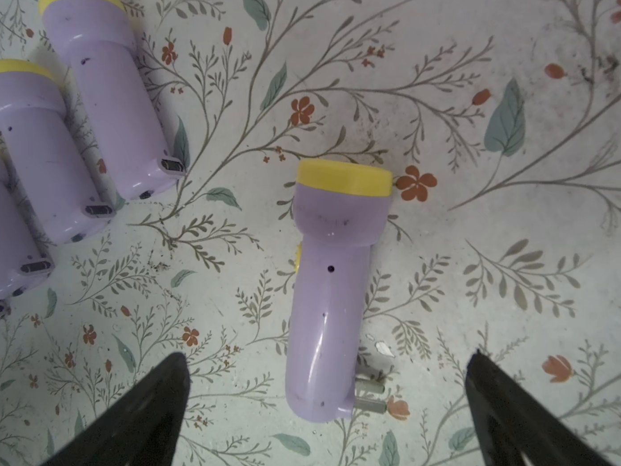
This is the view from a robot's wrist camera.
> Determine the left-right offset of the purple flashlight near <16, 92> from the fingertips.
Left: 21 cm
> Along the gripper's own up/down axis, how far is the purple flashlight near <16, 92> from the gripper's pointing line?
Up: 6 cm
> Please give the three-axis offset from the jaws to the lavender flashlight near <87, 24>.
Left: 14 cm, then up: 10 cm, then forward: 14 cm
> would 9.1 cm of forward travel leave the gripper short of the purple flashlight near <16, 92>
Write 1 for yes and 0 for no.
1
